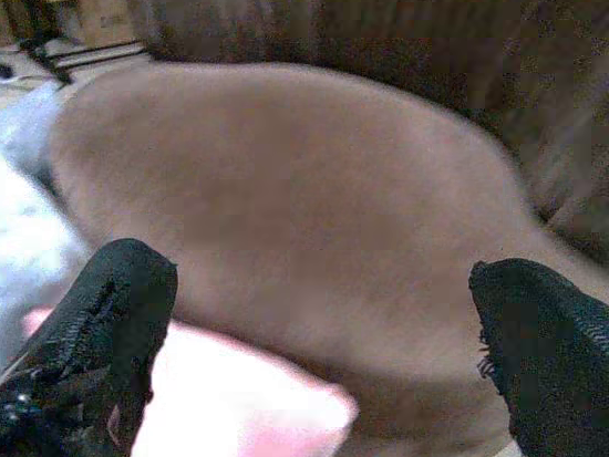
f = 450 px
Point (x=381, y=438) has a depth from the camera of 16.0 inches.
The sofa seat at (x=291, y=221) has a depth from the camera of 15.3 inches.
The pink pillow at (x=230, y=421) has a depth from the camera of 11.9 inches.
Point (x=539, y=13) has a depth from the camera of 20.6 inches.
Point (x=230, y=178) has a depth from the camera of 16.6 inches.
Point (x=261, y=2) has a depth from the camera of 28.0 inches.
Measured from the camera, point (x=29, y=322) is 13.4 inches away.
